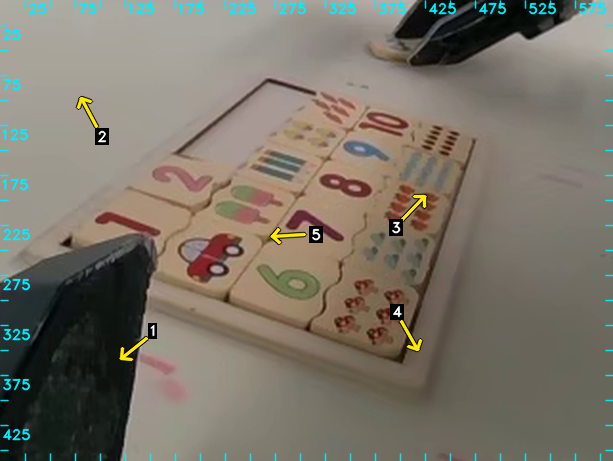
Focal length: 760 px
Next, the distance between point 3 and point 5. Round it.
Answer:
~0.08 m
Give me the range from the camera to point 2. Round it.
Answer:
0.33 m, roughly.
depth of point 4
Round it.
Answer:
About 0.23 m.
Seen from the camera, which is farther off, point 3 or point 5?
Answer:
Point 3 is farther.
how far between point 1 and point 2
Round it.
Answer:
approx 0.26 m
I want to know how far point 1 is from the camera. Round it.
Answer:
That's 0.09 m.
